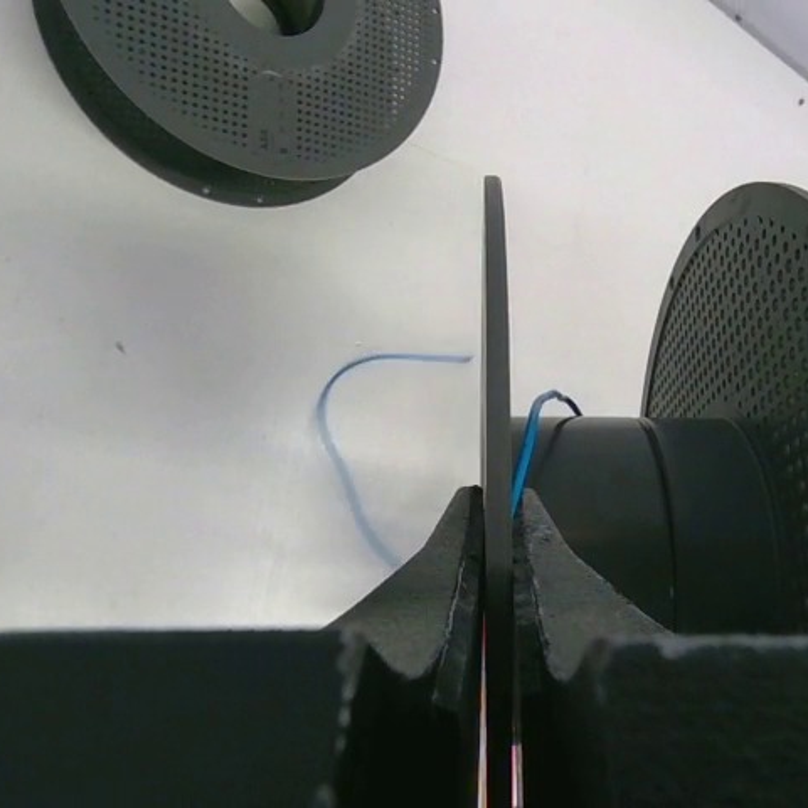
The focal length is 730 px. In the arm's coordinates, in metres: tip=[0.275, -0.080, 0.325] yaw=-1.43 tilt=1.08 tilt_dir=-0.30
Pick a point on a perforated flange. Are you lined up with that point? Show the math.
Perforated flange: pixel (783, 344)
Where the gripper would land, going straight down: (159, 467)
Error right in the image ≈ 0.065 m
Error up in the image ≈ 0.035 m
Image right, in the arm's axes = (cos(yaw), sin(yaw)) = (cos(-1.43), sin(-1.43)) = (0.140, -0.990)
Image up, in the arm's axes = (-sin(yaw), cos(yaw)) = (0.990, 0.140)
Move = error right * image right + error up * image up = 0.065 * (0.140, -0.990) + 0.035 * (0.990, 0.140) = (0.044, -0.059) m
Goal = tip + move = (0.275, -0.080) + (0.044, -0.059) = (0.319, -0.139) m
Distance to move = sqrt(0.044^2 + (-0.059)^2) = 0.074 m
Lined up (within 0.02 m)? 0.074 >= 0.02, so no
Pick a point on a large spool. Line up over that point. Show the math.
Large spool: pixel (258, 100)
Where the gripper would land, going straight down: (159, 467)
Error right in the image ≈ 0.026 m
Error up in the image ≈ 0.181 m
Image right, in the arm's axes = (cos(yaw), sin(yaw)) = (cos(-1.43), sin(-1.43)) = (0.140, -0.990)
Image up, in the arm's axes = (-sin(yaw), cos(yaw)) = (0.990, 0.140)
Move = error right * image right + error up * image up = 0.026 * (0.140, -0.990) + 0.181 * (0.990, 0.140) = (0.183, 0.000) m
Goal = tip + move = (0.275, -0.080) + (0.183, 0.000) = (0.458, -0.080) m
Distance to move = sqrt(0.183^2 + 0.000^2) = 0.183 m
Lined up before moving (within 0.02 m)? 0.183 >= 0.02, so no
